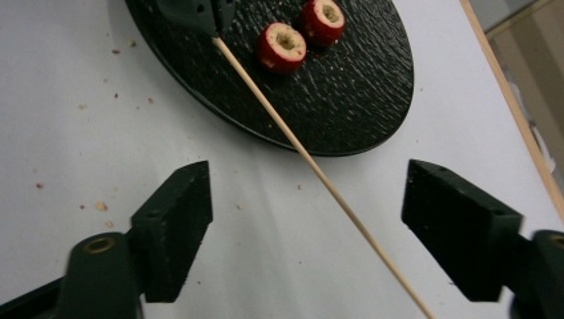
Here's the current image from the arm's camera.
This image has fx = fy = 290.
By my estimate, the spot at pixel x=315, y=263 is 6.3 inches from the camera.
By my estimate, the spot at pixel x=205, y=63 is 5.7 inches from the camera.
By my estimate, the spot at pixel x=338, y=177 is 7.3 inches from the camera.
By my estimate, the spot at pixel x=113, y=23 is 5.8 inches from the camera.
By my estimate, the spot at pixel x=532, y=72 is 47.6 inches from the camera.
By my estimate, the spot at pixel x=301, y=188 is 6.7 inches from the camera.
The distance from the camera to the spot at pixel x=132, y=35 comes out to 5.9 inches.
